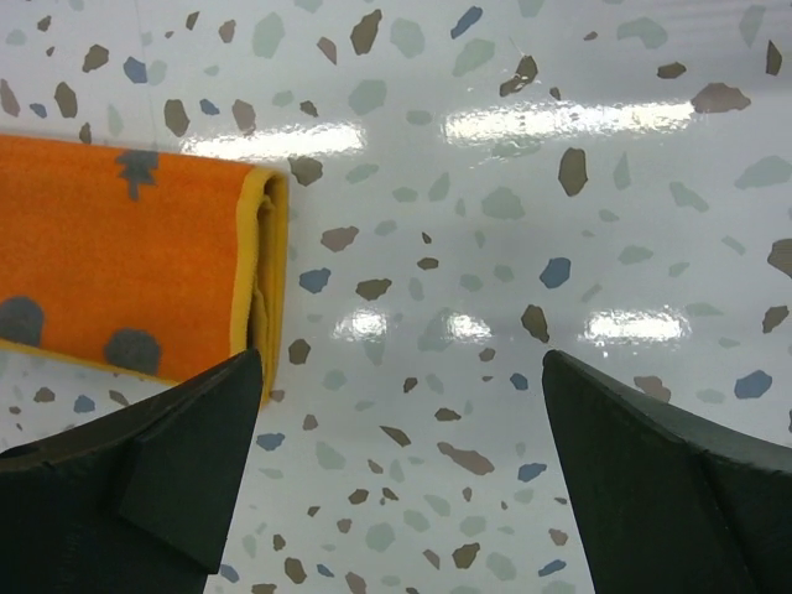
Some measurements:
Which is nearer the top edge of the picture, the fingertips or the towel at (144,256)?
the towel at (144,256)
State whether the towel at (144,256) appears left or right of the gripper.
left
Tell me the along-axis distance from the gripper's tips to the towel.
10.3 cm
